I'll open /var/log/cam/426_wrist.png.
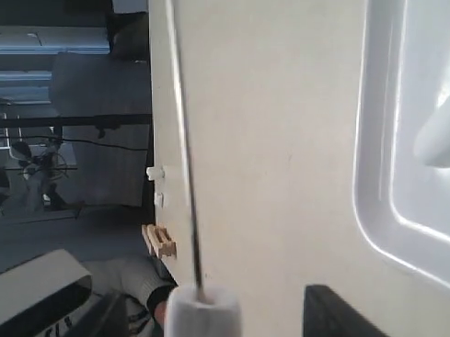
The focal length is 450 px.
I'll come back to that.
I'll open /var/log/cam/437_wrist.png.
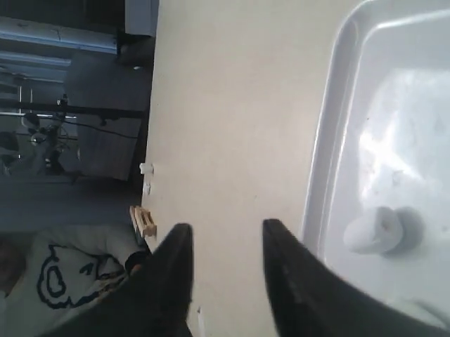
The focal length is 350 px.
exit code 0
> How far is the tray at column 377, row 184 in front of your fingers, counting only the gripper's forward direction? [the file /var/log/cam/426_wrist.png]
That'd be 106 millimetres.
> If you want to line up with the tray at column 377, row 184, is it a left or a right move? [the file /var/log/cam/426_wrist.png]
Right for the tray at column 377, row 184.
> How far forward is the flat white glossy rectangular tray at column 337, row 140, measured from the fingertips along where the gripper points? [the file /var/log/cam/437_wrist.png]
Estimated 121 millimetres.
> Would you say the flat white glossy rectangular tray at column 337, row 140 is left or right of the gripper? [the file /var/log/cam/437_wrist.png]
I'd say right.
